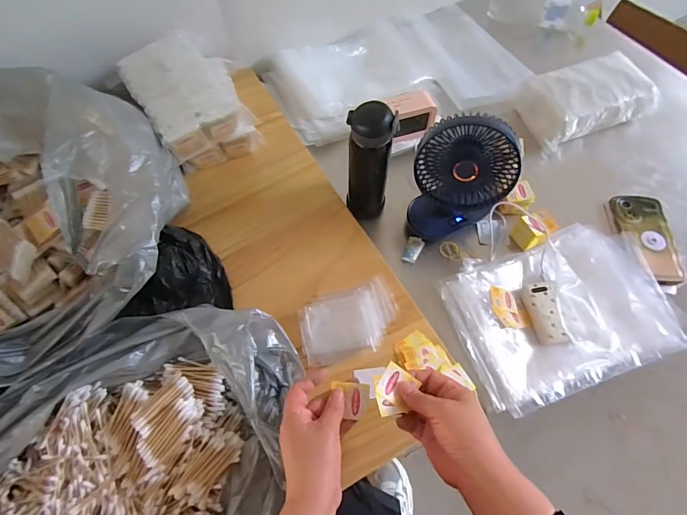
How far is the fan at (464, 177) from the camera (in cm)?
62.1
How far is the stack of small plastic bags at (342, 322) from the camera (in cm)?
57.3
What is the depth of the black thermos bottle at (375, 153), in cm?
63.5
